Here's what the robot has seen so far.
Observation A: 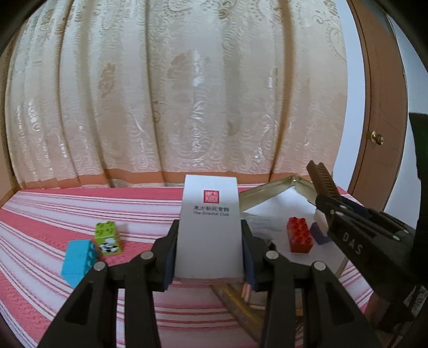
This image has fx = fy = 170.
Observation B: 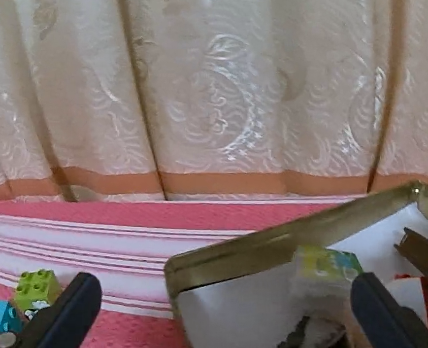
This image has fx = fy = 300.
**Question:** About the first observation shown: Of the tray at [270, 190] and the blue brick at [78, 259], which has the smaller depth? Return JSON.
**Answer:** {"value": "blue brick"}

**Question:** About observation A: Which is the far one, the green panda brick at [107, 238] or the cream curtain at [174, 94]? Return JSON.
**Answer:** {"value": "cream curtain"}

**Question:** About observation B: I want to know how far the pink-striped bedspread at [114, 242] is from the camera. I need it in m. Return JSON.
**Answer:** {"value_m": 0.304}

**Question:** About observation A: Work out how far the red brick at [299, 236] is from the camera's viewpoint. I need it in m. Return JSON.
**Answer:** {"value_m": 0.203}

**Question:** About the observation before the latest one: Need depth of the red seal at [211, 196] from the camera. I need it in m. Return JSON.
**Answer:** {"value_m": 0.113}

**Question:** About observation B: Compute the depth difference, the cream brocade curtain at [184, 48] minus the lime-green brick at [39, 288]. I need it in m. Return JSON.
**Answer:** {"value_m": 0.111}

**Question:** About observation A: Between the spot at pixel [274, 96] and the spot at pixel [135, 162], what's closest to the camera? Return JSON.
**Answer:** {"value": "spot at pixel [274, 96]"}

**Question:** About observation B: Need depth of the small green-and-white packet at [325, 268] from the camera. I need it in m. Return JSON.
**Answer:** {"value_m": 0.179}

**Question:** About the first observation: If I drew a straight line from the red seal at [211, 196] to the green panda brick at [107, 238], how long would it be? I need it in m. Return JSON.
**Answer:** {"value_m": 0.162}

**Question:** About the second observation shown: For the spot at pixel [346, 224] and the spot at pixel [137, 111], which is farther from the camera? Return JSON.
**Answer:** {"value": "spot at pixel [137, 111]"}

